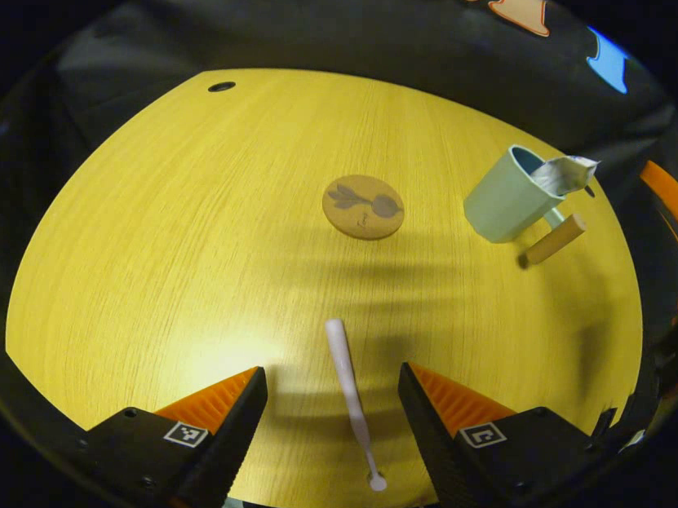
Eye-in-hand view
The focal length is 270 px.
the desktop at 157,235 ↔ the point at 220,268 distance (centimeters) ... 8.1
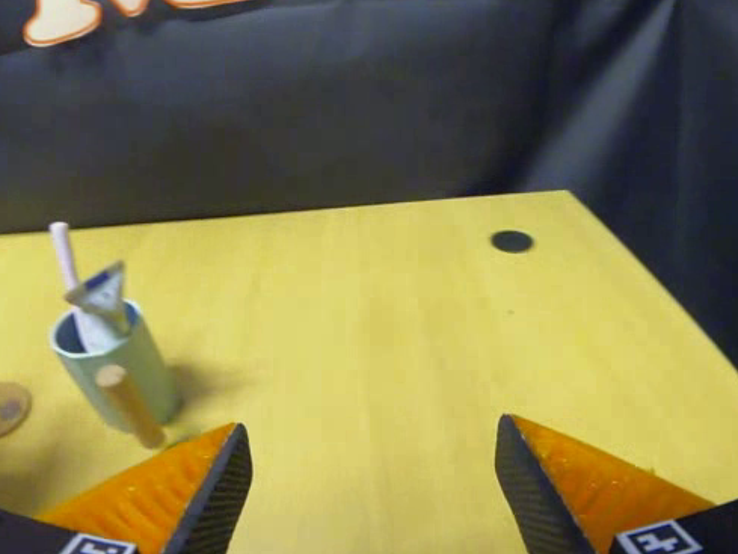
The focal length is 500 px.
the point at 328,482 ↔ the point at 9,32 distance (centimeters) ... 71.0
